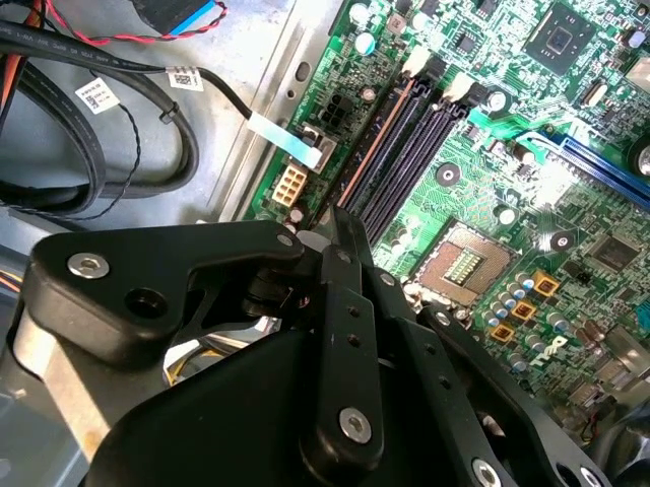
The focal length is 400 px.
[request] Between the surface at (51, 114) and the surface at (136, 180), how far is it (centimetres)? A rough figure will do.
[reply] 5
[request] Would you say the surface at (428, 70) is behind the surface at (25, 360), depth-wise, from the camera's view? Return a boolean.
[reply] true
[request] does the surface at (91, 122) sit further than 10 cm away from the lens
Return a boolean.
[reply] true
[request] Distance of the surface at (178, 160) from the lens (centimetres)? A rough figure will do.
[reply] 22
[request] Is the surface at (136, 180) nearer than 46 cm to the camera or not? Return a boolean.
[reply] true
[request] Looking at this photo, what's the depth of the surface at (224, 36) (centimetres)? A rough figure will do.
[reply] 19
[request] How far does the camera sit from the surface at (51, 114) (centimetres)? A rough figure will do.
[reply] 17
